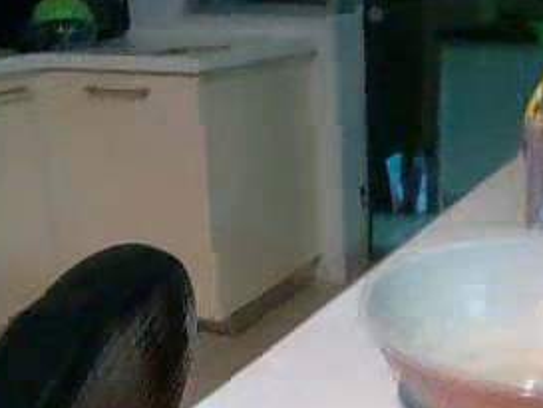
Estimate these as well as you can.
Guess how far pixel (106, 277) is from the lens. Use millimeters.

Approximately 87 mm.

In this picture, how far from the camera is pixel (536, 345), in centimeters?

Approximately 36.0 cm.

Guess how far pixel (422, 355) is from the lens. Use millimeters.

Approximately 347 mm.

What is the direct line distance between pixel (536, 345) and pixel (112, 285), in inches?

Approximately 12.3 in.

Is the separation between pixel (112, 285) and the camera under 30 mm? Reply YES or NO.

NO.

